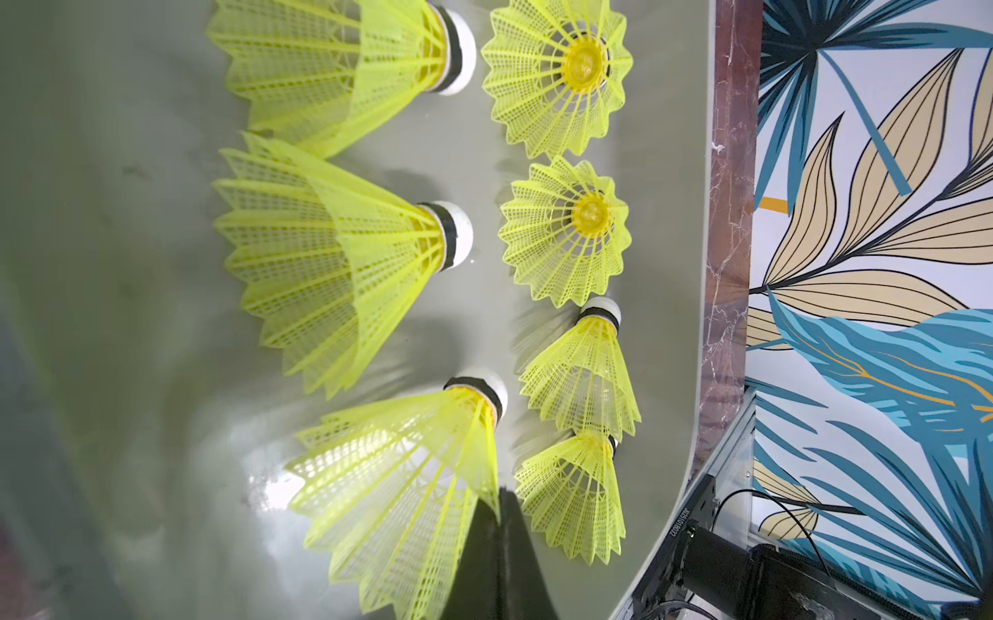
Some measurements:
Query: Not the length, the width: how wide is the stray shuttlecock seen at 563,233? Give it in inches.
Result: 2.4 inches
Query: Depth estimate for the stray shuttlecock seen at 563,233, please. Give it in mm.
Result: 204 millimeters
